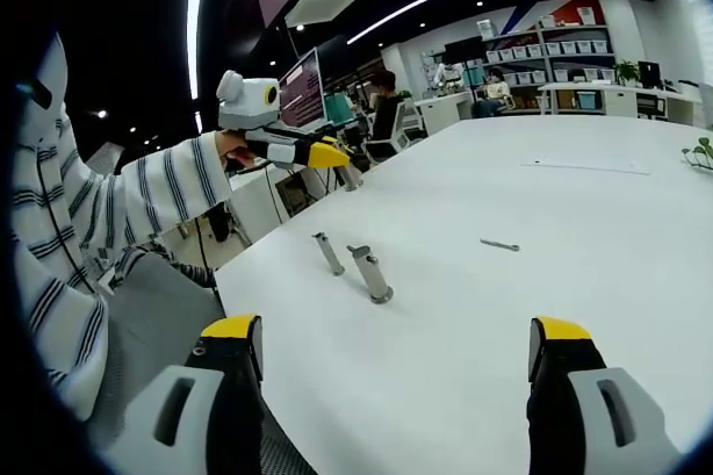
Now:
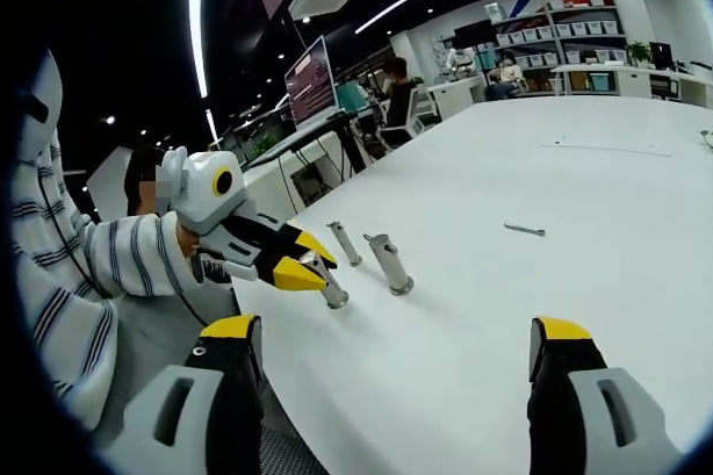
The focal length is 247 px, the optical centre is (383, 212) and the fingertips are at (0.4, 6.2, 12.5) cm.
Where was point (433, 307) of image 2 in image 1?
[413, 315]
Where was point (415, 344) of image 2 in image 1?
[394, 348]
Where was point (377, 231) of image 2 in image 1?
[360, 243]
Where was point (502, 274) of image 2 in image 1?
[478, 285]
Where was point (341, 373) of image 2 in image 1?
[326, 375]
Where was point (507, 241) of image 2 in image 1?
[485, 255]
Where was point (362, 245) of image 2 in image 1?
[345, 256]
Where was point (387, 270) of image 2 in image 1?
[368, 279]
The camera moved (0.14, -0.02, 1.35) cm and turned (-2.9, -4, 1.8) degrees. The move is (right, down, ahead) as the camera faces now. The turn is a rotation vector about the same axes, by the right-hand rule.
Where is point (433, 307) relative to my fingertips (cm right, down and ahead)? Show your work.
In image 1: (413, 315)
Lens distortion: small
With the camera's turn undone = (413, 315) rotated by (2.9, 4, -1.8) degrees = (433, 300)
Disparity in y = 300 − 307 = -7 px, too small to triangulate
Depth by eye ≈ 21.2 cm
Right of the camera ≈ 4.6 cm
Down from the camera ≈ 8.7 cm
From the fingertips = (right, down, depth) − fingertips = (4.6, 8.7, 21.2) − (0.4, 6.2, 12.5) = (4.2, 2.5, 8.7) cm
Between the fingers? no
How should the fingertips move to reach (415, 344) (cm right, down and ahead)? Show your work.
In image 1: (394, 348)
Lens distortion: too large to triangulate
Depth by eye ≈ 18.4 cm
Right of the camera ≈ 2.6 cm
Down from the camera ≈ 11.0 cm
From the fingertips = (right, down, depth) − fingertips = (2.6, 11.0, 18.4) − (0.4, 6.2, 12.5) = (2.2, 4.8, 5.9) cm
Between the fingers? no
